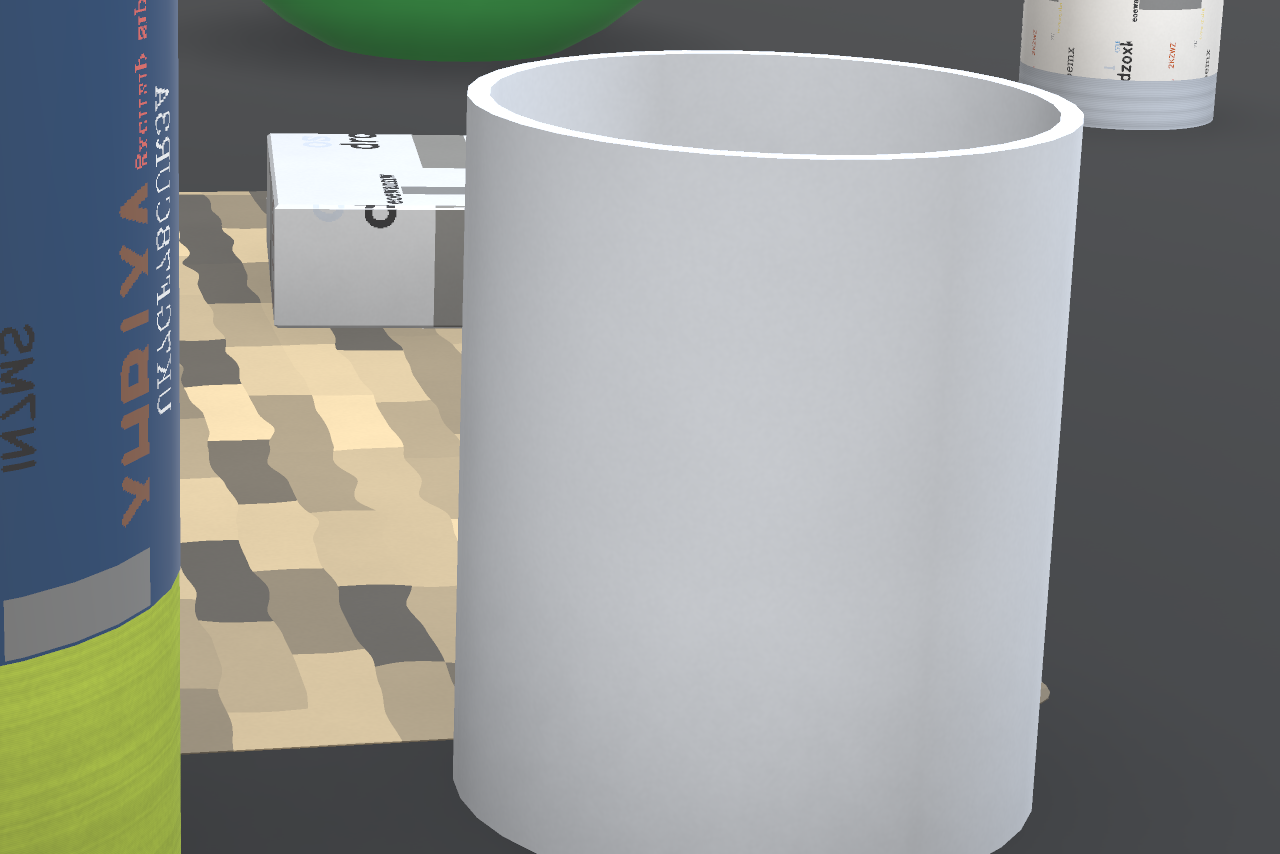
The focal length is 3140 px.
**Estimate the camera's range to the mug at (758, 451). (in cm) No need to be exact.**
About 39 centimetres.

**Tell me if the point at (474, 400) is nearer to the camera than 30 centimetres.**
Nope.

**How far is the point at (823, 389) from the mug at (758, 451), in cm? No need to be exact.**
About 1 centimetre.

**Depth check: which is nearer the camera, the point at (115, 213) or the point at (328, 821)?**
The point at (115, 213).

